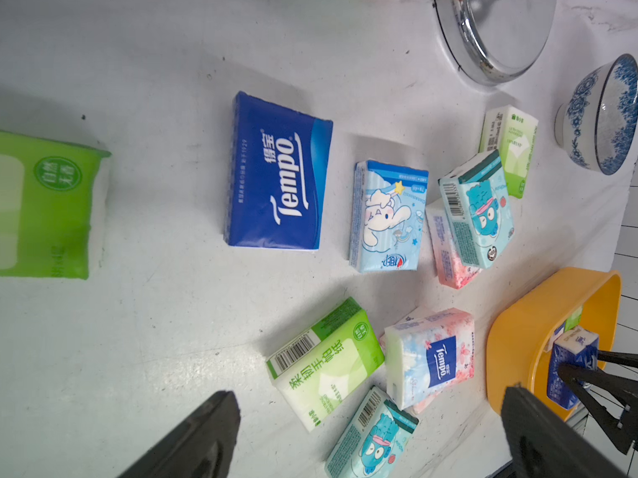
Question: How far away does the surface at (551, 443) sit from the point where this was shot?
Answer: Looks like 61 mm.

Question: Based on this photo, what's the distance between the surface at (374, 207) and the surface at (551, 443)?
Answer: It comes to 146 mm.

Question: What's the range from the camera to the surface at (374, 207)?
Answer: Its depth is about 190 mm.

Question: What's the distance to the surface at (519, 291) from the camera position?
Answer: Roughly 338 mm from the viewpoint.

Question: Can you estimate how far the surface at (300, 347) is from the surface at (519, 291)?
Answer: My estimate is 311 mm.

